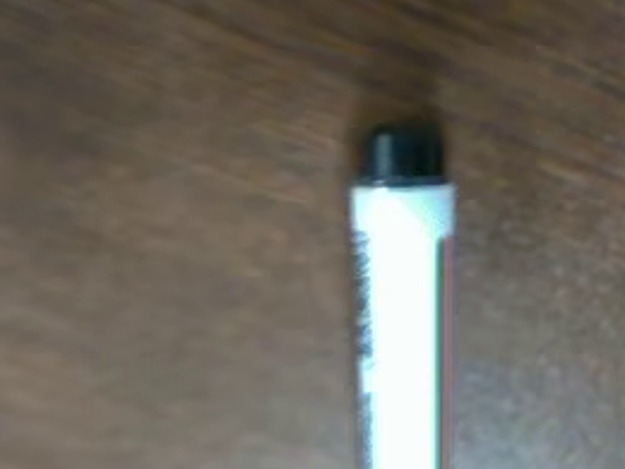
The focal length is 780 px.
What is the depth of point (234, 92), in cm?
12.6
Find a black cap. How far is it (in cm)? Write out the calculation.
Pixel: (402, 157)
Edges: (365, 158), (444, 153)
Size in the image = √((444 - 365)² + (158 - 153)²) = 79 px
Physical size ≈ 1.2 cm
Distance from the camera = focal length × physical size / size in the image = 780 × 1.2 / 79 = 11.8 cm
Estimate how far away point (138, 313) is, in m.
0.14
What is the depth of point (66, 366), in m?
0.14
